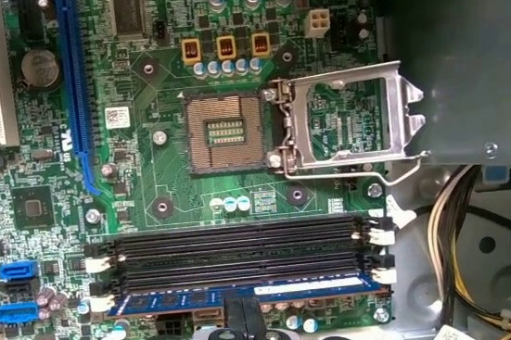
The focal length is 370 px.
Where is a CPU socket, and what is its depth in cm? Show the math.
Pixel: (223, 132)
Opposite edges: (222, 94), (228, 170)
Apparent size = √((228 − 222)² + (170 − 94)²) = 76 px
Real size ≈ 4.1 cm
Distance from the camera = focal length × real size ÷ apparent size = 370 × 4.1 ÷ 76 = 20.0 cm
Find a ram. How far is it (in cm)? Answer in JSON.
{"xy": [196, 300], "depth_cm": 18.5}
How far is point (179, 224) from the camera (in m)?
0.204
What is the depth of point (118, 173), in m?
0.202
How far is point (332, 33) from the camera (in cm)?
19.6
